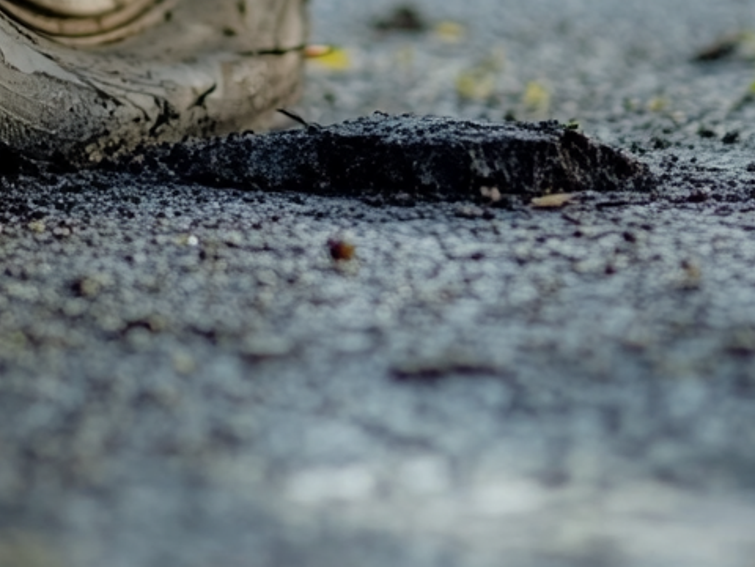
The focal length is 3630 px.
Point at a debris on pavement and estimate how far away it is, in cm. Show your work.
Position in the image: (403, 159)
Opposite edges: (123, 164), (648, 174)
Size in the image = sqrt((648 - 123)**2 + (174 - 164)**2) = 525 px
Real size ~ 20.3 cm
Distance from the camera = focal length * real size / size in the image = 3630 * 20.3 / 525 = 140.4 cm
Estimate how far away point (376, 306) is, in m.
1.22
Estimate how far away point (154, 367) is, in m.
1.15
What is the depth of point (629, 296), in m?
1.22
